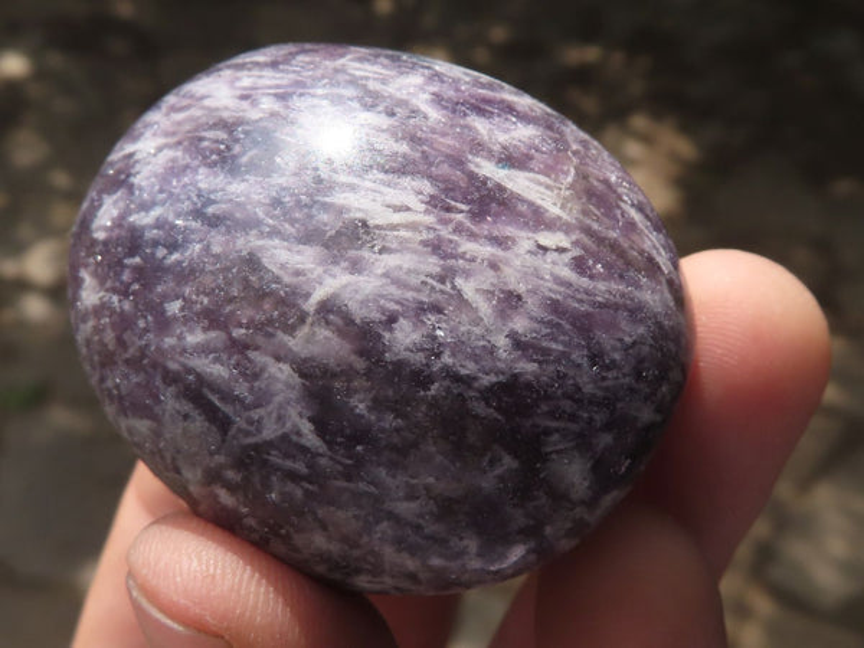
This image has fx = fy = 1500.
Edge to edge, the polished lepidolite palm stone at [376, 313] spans 44 mm.
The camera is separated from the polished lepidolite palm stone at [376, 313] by 123 mm.
